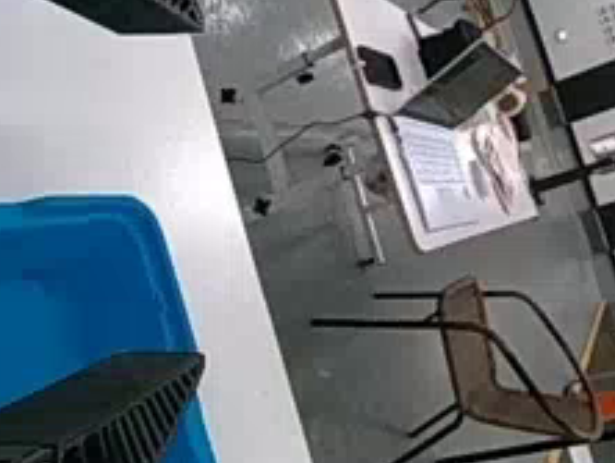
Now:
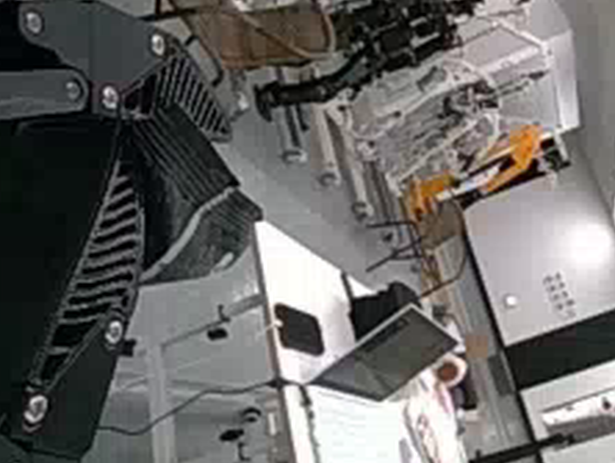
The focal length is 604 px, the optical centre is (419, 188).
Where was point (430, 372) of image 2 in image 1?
[493, 104]
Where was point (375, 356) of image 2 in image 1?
[450, 87]
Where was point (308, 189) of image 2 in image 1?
out of view
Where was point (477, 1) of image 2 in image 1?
out of view
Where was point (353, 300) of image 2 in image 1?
[420, 40]
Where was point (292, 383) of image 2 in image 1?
[380, 114]
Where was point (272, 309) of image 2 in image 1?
[355, 50]
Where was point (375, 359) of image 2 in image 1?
[450, 90]
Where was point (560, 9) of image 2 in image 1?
out of view
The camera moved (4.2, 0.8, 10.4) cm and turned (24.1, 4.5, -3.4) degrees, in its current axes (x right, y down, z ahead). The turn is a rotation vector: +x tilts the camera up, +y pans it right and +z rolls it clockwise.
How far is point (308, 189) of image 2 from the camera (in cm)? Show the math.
Same point in image 1: out of view, so can't triangulate
Estimated depth ≈ 371.1 cm
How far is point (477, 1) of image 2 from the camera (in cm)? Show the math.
Same point in image 1: out of view, so can't triangulate
Estimated depth ≈ 321.7 cm
